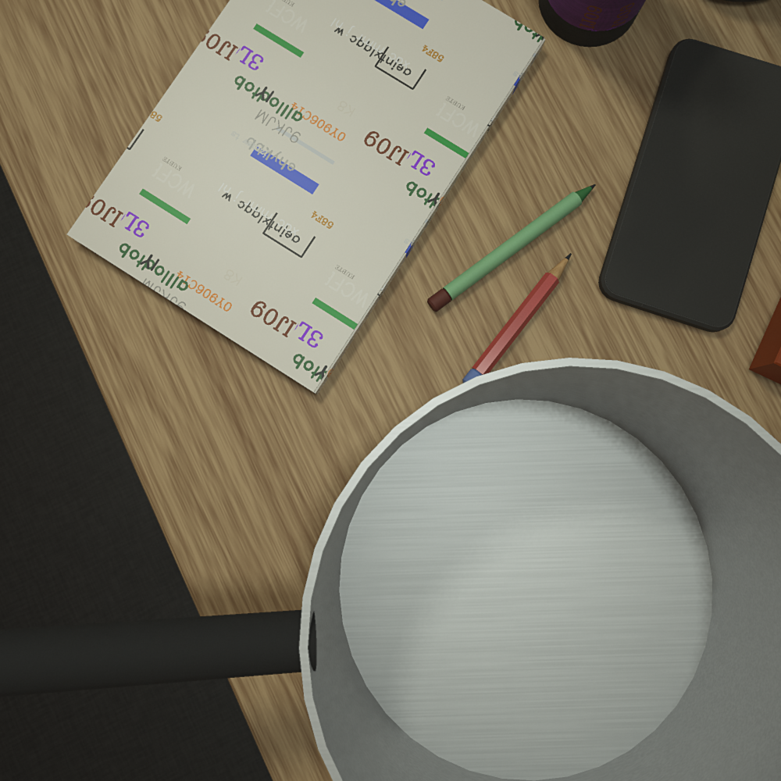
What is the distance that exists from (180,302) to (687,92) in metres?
0.289

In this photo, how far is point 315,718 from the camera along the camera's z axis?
251 mm

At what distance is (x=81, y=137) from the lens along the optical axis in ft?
1.283

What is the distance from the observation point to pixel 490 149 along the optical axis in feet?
1.279

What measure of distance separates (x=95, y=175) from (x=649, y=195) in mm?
295

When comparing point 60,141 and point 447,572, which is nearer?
point 447,572

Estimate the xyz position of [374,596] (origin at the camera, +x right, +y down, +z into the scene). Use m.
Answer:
(-0.008, 0.104, 0.364)

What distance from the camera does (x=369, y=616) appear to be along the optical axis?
36.3 centimetres

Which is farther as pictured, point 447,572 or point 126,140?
point 126,140

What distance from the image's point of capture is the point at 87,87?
394mm

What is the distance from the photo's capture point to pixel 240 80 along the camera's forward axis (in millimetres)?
383

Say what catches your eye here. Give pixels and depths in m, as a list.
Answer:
- pencil [517,322]: 0.373 m
- book [304,164]: 0.378 m

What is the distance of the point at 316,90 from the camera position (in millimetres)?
382

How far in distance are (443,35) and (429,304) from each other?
0.145m

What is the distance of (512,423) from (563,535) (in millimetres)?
62

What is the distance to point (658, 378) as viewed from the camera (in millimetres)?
262

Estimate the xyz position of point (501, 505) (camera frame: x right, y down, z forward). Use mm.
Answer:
(56, 59, 368)
